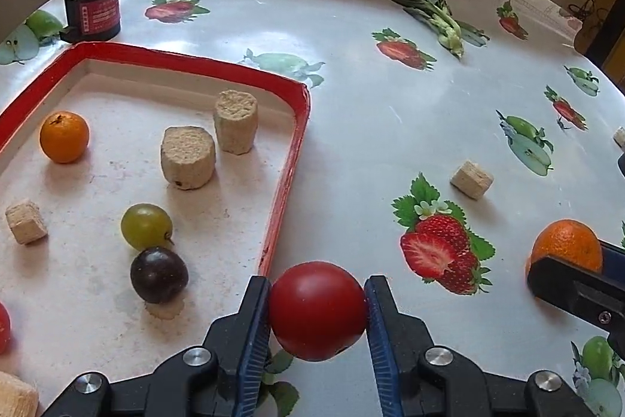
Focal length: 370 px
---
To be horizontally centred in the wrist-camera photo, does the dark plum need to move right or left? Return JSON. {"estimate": "right"}
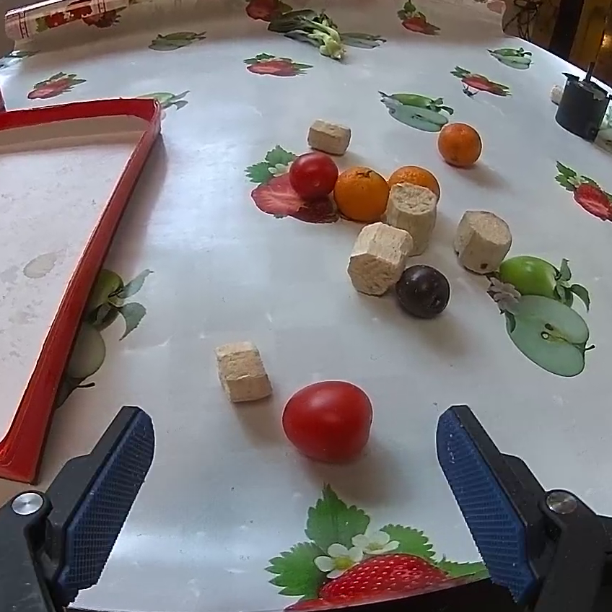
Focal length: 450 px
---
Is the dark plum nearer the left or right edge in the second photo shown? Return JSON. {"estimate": "right"}
